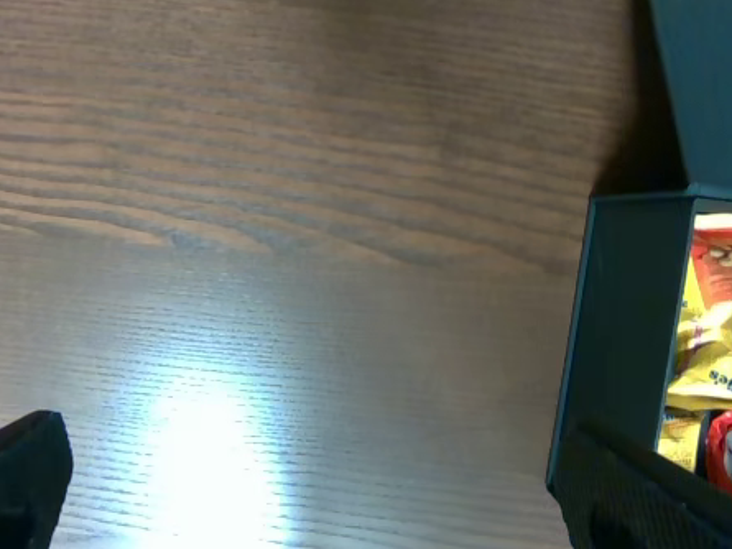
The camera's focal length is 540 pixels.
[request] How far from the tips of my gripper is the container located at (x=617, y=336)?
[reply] I estimate 24.1 cm.
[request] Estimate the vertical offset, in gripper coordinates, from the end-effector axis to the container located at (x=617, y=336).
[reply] You'd move 8.7 cm down.
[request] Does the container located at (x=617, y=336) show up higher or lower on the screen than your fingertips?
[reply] In the picture, the container located at (x=617, y=336) appears higher than the fingertips.
